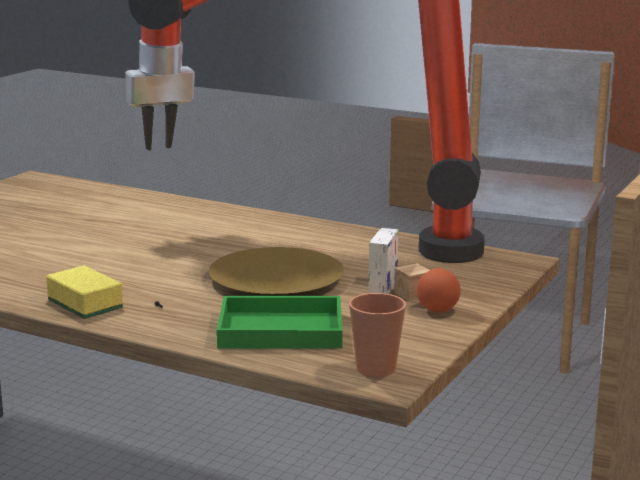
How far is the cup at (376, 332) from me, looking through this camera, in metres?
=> 1.53m
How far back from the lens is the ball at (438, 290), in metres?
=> 1.73m
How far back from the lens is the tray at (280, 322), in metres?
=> 1.72m
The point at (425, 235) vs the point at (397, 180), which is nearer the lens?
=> The point at (425, 235)
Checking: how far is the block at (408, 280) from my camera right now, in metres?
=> 1.81m
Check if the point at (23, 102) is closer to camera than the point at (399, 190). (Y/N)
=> N
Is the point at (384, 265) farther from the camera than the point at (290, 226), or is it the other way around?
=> The point at (290, 226)
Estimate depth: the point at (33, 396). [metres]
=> 3.15m
